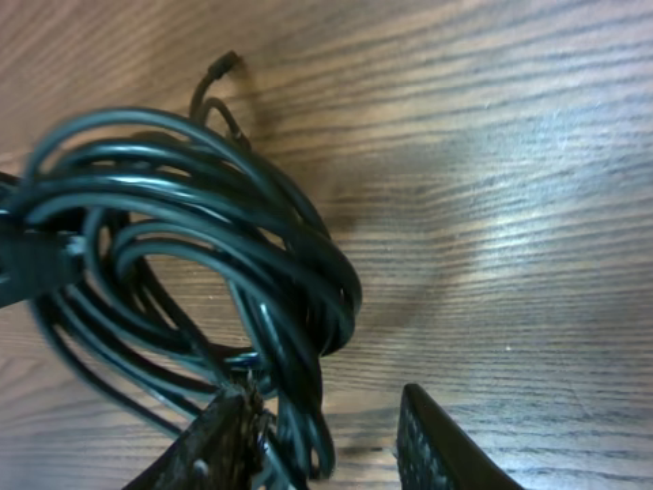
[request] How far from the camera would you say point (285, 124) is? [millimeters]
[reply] 220 millimeters
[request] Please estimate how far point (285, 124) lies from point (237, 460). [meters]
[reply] 0.176 meters
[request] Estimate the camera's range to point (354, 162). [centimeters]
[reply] 20.3 centimeters
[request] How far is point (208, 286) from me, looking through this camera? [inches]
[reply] 10.0 inches
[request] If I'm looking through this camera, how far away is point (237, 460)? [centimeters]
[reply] 7.2 centimeters
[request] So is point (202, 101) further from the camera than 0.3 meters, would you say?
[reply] No
